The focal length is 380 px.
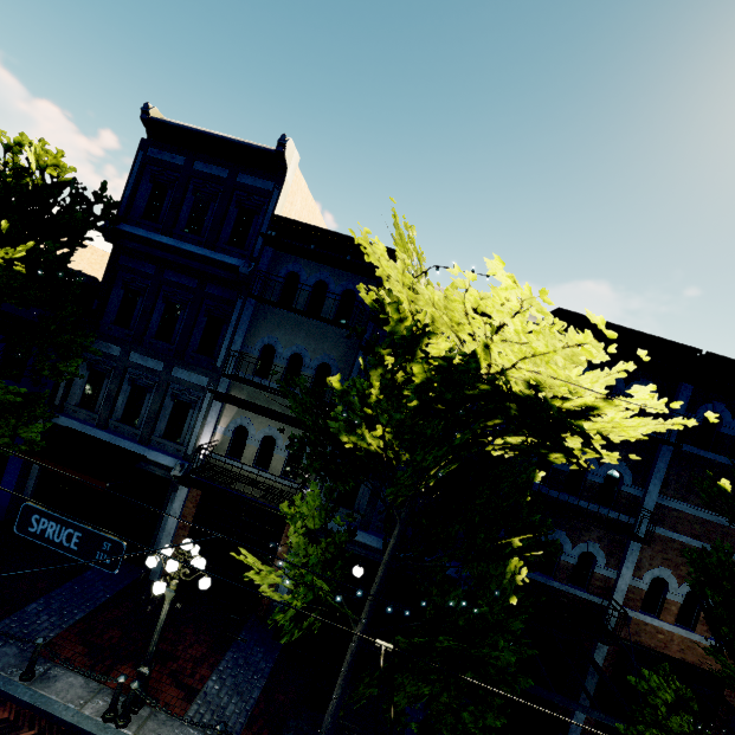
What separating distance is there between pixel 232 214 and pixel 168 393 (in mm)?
6327

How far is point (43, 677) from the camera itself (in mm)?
7949

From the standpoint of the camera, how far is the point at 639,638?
10822 mm

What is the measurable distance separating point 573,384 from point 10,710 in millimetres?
11681

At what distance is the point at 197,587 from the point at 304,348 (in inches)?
330

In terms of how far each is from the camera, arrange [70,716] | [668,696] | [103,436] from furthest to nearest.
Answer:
[103,436] → [668,696] → [70,716]

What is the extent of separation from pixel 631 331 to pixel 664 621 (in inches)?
328

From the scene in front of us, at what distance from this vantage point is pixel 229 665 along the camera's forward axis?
9697 millimetres

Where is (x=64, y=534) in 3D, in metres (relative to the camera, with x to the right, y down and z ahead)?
(-4.42, 2.43, 5.48)

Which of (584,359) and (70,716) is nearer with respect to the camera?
(584,359)

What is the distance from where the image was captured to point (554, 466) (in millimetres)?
11266

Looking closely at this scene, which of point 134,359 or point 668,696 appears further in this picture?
point 134,359

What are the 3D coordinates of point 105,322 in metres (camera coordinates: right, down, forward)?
(-9.14, -1.57, 13.19)

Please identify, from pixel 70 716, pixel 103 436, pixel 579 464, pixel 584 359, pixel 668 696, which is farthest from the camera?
pixel 103 436

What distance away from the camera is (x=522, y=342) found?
3939mm

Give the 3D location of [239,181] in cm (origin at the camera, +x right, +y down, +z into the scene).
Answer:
(-422, -612, 1252)

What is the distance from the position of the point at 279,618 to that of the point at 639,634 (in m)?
11.0

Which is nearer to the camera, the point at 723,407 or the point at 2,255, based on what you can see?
the point at 2,255

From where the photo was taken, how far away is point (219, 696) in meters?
8.80

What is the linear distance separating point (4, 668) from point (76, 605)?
83.1 inches

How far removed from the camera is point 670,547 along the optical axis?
1087 centimetres

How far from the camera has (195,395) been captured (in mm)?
12350

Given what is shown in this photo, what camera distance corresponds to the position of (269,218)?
12380 mm
